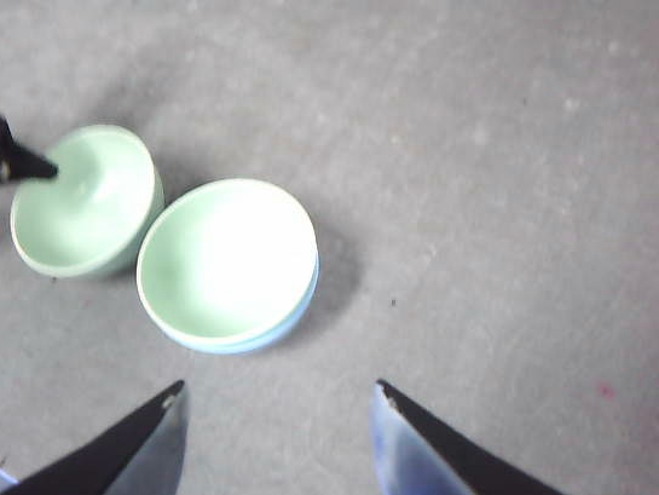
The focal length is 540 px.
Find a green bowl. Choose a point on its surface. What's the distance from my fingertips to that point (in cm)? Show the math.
Where the fingertips would meet: pixel (281, 394), depth ~ 13.4 cm
Green bowl: pixel (80, 223), depth ~ 49.8 cm
Ahead = object depth - fingertip depth = 49.8 - 13.4 = 36.4 cm
Right of the fingertips ~ -18.3 cm
Down from the fingertips ~ -8.6 cm
Straight-line distance = sqrt(ahead**2 + right**2 + down**2) = sqrt(36.4**2 + (-18.3)**2 + (-8.6)**2) = 41.6 cm
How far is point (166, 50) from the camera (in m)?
0.604
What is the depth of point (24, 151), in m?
0.445
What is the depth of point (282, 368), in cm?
43.1
